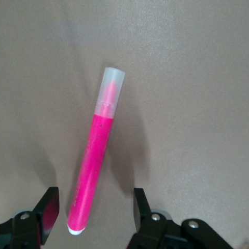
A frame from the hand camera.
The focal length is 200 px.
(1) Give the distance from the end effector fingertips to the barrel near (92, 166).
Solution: 0.035 meters away.
